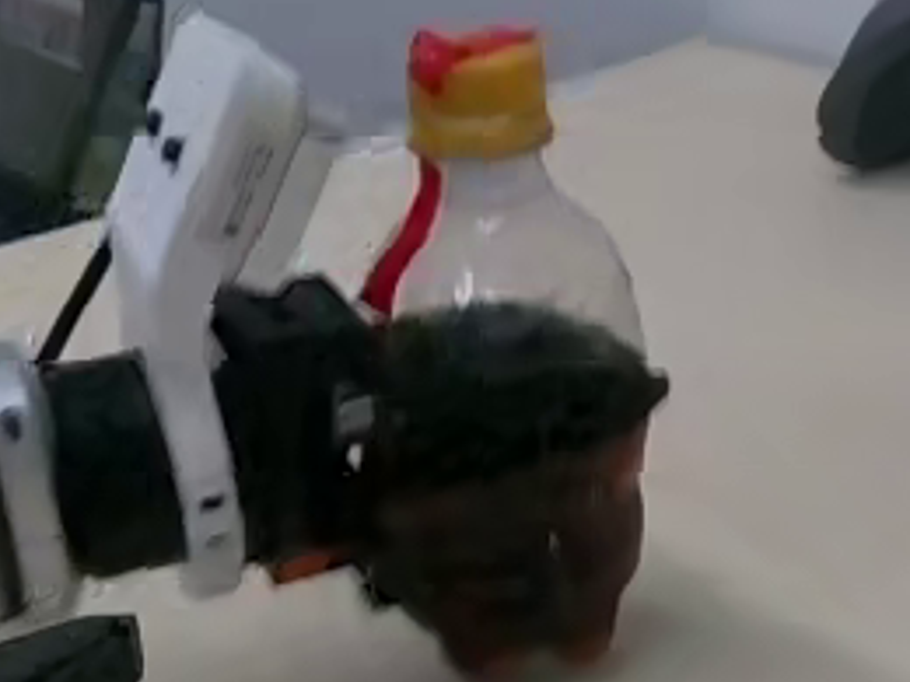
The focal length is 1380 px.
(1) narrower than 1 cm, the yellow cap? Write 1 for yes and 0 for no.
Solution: 0
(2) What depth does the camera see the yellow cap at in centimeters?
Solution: 28.3
